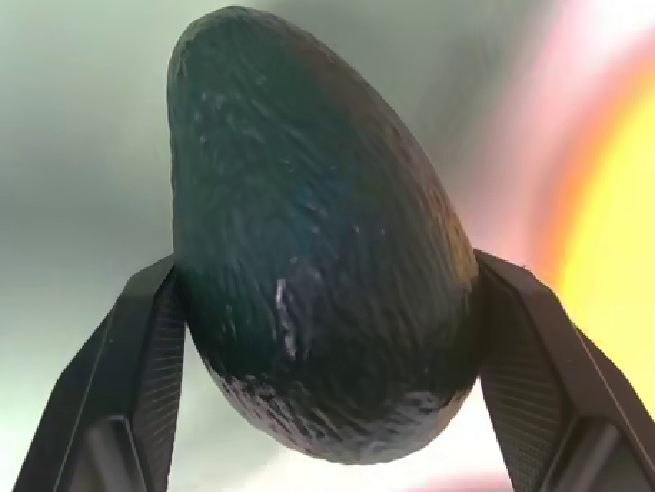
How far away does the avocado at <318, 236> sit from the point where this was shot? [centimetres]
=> Around 10.1 cm.
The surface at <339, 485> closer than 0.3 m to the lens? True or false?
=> true
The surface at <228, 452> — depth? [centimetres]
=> The camera is 18.4 cm from the surface at <228, 452>.
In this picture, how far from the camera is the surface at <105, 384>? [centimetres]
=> Its depth is about 9.0 cm.
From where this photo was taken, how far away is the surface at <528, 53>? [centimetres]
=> 19.8 cm, roughly.
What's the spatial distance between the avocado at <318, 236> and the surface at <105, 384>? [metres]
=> Around 0.044 m.
